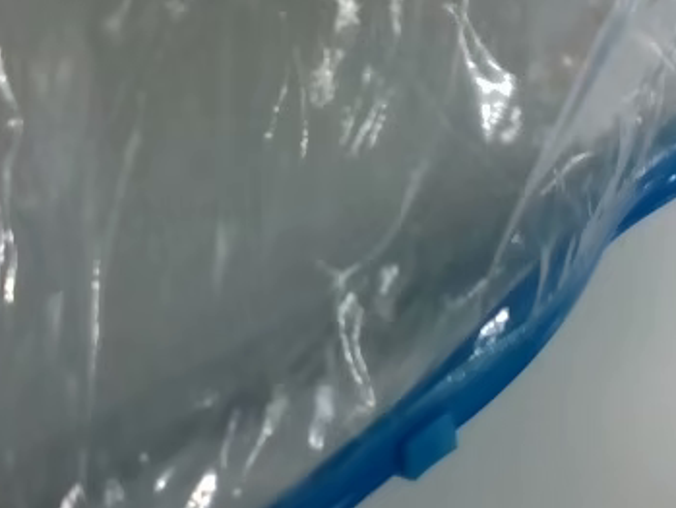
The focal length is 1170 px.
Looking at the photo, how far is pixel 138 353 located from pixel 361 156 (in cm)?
4.3

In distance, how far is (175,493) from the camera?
143mm

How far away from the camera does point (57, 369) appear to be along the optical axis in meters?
0.132

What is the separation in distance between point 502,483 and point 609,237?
0.048m

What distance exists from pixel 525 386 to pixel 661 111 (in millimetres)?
60

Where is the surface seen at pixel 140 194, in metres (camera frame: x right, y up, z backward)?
(-0.023, 0.007, -0.138)

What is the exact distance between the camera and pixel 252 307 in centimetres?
15.0

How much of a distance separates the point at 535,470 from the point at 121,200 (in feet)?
0.298

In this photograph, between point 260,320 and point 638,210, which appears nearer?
point 260,320

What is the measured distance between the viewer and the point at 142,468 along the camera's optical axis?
0.459 feet

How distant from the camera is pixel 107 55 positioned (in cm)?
13.5

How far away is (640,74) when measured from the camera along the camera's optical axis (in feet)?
0.681

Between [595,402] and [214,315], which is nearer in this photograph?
[214,315]

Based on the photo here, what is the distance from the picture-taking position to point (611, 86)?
0.201 m

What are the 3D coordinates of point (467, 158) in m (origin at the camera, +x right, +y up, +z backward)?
(0.020, 0.015, -0.177)

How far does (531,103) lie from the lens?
18.7 centimetres

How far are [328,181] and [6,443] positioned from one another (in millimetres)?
54

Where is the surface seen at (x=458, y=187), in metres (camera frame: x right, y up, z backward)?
(0.018, 0.010, -0.176)

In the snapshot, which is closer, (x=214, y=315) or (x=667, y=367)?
(x=214, y=315)

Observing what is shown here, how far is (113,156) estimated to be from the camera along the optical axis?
0.136 metres

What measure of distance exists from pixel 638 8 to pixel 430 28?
54 millimetres
